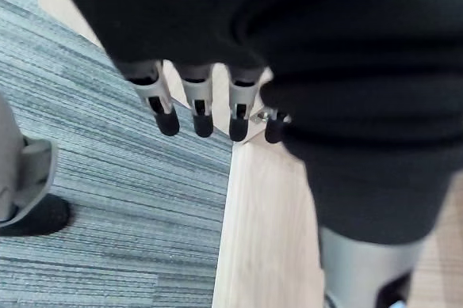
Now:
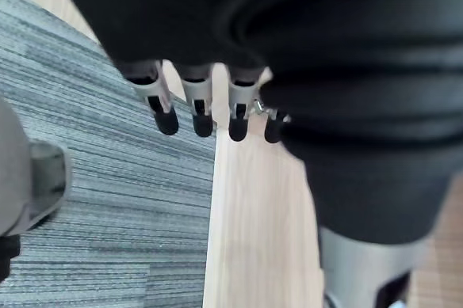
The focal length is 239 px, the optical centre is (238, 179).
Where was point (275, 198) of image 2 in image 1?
[289, 215]
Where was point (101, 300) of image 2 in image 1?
[109, 307]
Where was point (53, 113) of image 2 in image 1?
[81, 126]
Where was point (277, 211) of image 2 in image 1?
[292, 228]
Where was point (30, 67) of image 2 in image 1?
[64, 85]
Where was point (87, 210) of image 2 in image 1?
[103, 216]
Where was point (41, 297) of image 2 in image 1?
[52, 298]
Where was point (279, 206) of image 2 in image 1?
[293, 223]
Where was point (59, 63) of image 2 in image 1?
[90, 82]
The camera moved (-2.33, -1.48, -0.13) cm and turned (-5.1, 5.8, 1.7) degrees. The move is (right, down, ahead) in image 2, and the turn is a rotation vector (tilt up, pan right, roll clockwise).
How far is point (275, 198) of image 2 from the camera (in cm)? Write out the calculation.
Match in image 1: (289, 215)
Lens distortion: small
Corrected for the turn = (289, 215) rotated by (5.1, -5.8, -1.7) degrees = (265, 192)
Parallax in x = 265 − 275 = -10 px
Pixels from centre = 265 − 238 = 27 px
Depth = (focal length × move right − pixels from centre × move ahead) / parallax = (239 × (-2.33) − 27 × (-0.13)) / (-10) = (-556.87 − (-3.51)) / (-10) = -553.36 / (-10) = 55.3 cm
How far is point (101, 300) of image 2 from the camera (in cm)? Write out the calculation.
Match in image 1: (109, 307)
Lens distortion: small
Corrected for the turn = (109, 307) rotated by (5.1, -5.8, -1.7) degrees = (86, 292)
Parallax in x = 86 − 101 = -15 px
Pixels from centre = 86 − 238 = -152 px
Depth = (focal length × move right − pixels from centre × move ahead) / parallax = (239 × (-2.33) − (-152) × (-0.13)) / (-15) = (-556.87 − 19.76) / (-15) = -576.63 / (-15) = 38.4 cm
